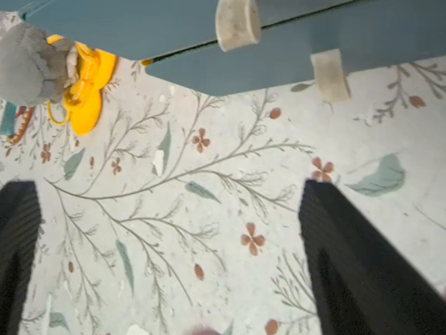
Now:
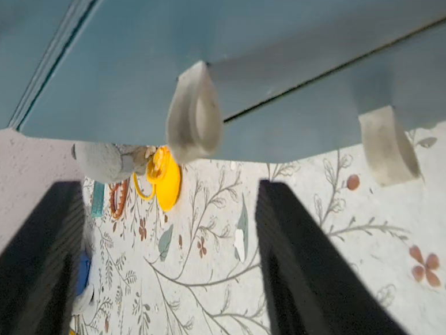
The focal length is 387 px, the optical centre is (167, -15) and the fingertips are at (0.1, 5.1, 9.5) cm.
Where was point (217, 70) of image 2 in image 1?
out of view
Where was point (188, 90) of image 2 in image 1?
out of view
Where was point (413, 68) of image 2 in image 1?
[355, 26]
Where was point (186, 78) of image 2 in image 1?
out of view
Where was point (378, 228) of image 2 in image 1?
[290, 146]
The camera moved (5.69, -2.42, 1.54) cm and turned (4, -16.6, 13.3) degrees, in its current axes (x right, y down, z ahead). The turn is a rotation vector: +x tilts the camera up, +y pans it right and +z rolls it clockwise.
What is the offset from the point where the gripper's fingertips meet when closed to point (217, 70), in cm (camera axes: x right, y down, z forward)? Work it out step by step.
In image 1: out of view, so can't triangulate
Depth by eye ≈ 11.0 cm
Right of the camera ≈ 1.4 cm
Down from the camera ≈ 2.2 cm
Offset = (right, down, depth) - fingertips = (1.4, 2.2, 11.0) - (0.1, 5.1, 9.5) = (1.3, -2.9, 1.5) cm
Would closing now pinch that exact spot? no
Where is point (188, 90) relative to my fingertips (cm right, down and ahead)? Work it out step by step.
In image 1: out of view, so can't triangulate
Depth by eye ≈ 10.5 cm
Right of the camera ≈ 0.6 cm
Down from the camera ≈ 2.7 cm
Offset = (right, down, depth) - fingertips = (0.6, 2.7, 10.5) - (0.1, 5.1, 9.5) = (0.5, -2.4, 1.0) cm
Would closing now pinch that exact spot? no
